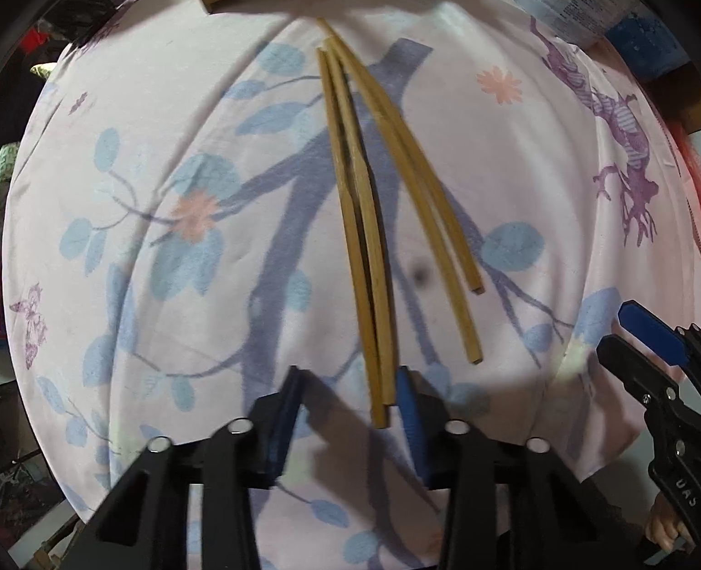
the surface at [492, 313] z distance from camera (cm): 12.4
the surface at [186, 127] range from camera (cm): 12.3
viewer distance to the surface at [188, 270] (cm): 12.2
distance camera to the surface at [196, 90] (cm): 12.3
est. distance the surface at [181, 209] to the surface at [531, 100] (cm): 23.1
